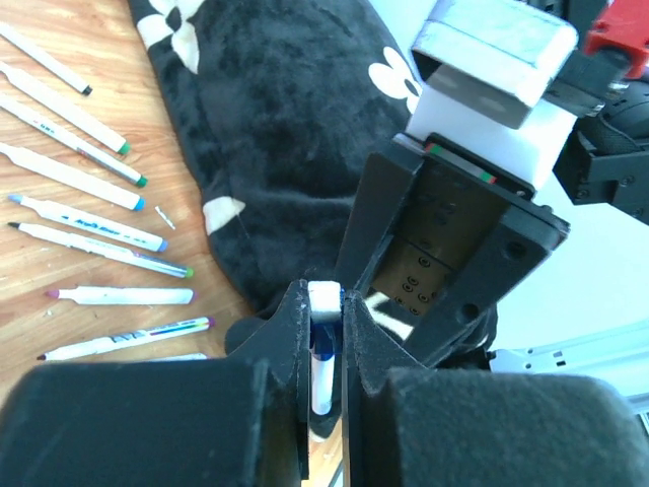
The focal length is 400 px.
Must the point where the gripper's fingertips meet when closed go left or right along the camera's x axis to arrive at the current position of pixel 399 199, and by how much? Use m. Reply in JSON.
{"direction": "right", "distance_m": 0.028}

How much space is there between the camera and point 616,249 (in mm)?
593

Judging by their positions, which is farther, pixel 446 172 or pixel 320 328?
pixel 446 172

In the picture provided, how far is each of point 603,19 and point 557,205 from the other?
23.01 inches

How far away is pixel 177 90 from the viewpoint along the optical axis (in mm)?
423

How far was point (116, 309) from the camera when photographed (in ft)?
0.949

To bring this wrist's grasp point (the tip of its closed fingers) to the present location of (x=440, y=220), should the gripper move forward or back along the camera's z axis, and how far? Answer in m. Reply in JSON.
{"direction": "forward", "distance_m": 0.022}

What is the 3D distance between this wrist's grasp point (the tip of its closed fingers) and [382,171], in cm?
5.3

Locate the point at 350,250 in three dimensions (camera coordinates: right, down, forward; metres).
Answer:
(0.009, 0.001, 0.176)

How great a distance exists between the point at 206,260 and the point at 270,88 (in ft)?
0.572

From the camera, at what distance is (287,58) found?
37.7cm

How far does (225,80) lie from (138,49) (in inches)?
5.11

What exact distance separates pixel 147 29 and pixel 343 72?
237 mm

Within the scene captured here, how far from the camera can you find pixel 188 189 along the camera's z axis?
0.404 m

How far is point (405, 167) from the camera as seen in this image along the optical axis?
0.497 feet

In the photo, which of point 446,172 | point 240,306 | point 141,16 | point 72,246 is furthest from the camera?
point 141,16

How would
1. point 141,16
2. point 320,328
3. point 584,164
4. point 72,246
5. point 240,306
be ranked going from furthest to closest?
point 141,16 → point 240,306 → point 72,246 → point 584,164 → point 320,328

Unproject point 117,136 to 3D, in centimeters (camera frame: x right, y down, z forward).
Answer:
(-18.8, -9.7, 34.5)

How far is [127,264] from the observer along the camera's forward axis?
31.2 cm

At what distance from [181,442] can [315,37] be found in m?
0.423

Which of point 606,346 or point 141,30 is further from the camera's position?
point 141,30

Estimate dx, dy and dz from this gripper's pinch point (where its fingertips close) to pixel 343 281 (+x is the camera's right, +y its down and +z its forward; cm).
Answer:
(0.6, -0.3, 3.0)

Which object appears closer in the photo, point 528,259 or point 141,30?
point 528,259

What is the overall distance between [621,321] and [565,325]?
3.02 inches

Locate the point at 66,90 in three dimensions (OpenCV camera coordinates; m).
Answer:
(-0.229, -0.135, 0.338)

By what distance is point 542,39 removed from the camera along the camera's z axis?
106mm

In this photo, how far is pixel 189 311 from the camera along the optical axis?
1.111 ft
